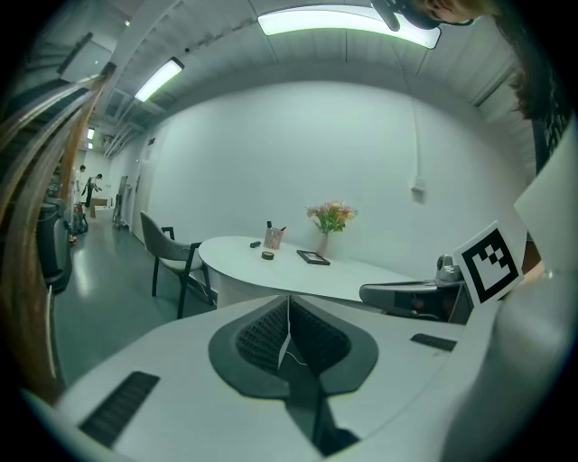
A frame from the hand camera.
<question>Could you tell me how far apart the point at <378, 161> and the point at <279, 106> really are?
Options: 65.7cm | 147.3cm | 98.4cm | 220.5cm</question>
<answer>98.4cm</answer>
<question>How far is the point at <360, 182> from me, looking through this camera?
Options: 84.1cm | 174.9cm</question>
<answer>84.1cm</answer>
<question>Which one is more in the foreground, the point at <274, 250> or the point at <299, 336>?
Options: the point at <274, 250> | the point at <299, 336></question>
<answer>the point at <299, 336></answer>
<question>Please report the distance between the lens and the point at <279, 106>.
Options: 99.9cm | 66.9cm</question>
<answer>99.9cm</answer>
